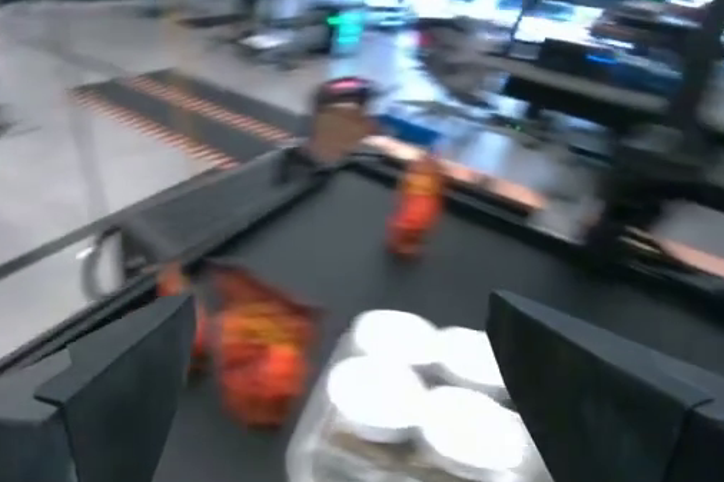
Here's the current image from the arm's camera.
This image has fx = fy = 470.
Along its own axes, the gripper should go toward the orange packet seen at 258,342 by 3.7 cm left and 11.5 cm down.
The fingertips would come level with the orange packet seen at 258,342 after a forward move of 16.9 cm.
